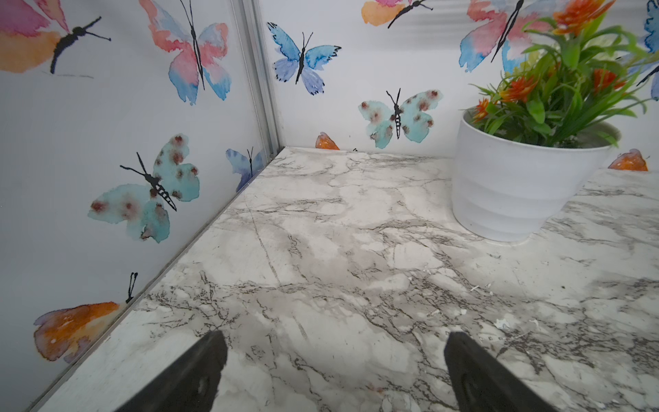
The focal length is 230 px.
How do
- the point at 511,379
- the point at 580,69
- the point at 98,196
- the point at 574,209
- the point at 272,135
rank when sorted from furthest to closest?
the point at 272,135, the point at 574,209, the point at 98,196, the point at 580,69, the point at 511,379

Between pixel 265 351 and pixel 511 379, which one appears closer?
pixel 511 379

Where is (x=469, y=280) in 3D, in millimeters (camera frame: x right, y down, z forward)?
(139, 67, 235)

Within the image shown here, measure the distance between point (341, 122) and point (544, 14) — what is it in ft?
1.114

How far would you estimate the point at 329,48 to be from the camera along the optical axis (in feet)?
1.392

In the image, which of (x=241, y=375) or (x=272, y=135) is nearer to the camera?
(x=241, y=375)

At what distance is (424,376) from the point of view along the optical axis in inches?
6.89

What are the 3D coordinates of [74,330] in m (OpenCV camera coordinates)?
(-0.273, 0.118, 0.244)

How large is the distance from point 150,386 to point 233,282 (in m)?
0.193

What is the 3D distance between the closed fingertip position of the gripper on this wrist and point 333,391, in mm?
106

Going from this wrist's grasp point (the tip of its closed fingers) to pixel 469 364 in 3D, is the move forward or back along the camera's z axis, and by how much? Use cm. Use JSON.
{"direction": "back", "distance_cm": 1.8}

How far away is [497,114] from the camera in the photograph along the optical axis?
0.224 m

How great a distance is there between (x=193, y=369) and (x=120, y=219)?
0.294 meters

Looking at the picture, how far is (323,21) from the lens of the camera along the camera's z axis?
0.404m

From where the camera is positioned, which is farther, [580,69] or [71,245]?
[71,245]

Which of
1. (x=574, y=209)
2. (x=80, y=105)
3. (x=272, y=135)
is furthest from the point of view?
(x=272, y=135)

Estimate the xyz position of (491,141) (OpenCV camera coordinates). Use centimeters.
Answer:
(14.6, -5.9, 21.2)

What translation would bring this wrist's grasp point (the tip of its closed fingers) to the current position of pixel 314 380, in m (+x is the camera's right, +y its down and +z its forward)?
(-0.014, 0.072, 0.081)

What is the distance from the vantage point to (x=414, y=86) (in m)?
0.423

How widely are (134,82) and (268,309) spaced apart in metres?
0.295

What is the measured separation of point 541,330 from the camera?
0.642ft

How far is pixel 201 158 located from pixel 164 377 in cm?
37.2

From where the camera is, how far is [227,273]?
0.843 ft

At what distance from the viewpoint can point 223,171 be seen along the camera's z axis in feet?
1.404

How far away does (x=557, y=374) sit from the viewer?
172 mm

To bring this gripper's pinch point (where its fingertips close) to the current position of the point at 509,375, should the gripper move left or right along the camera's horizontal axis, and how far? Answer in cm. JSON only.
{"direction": "right", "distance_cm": 5.3}

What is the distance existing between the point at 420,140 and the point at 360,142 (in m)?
0.122
